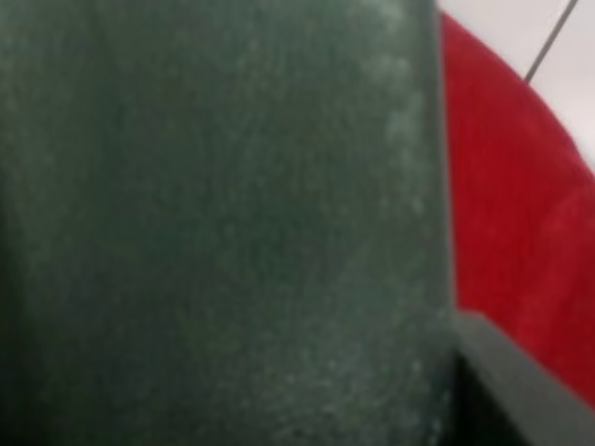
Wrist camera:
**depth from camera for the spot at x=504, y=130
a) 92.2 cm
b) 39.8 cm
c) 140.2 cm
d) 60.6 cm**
b)

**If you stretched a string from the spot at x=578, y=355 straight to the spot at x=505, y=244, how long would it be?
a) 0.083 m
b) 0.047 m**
b)

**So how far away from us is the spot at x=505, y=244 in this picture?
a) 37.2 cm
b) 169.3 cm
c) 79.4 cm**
a)

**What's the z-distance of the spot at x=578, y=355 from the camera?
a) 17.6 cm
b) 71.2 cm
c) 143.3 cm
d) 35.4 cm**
d)

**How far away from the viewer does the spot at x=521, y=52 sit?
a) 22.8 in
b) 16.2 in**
b)

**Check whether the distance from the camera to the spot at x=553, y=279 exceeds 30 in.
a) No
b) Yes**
a)

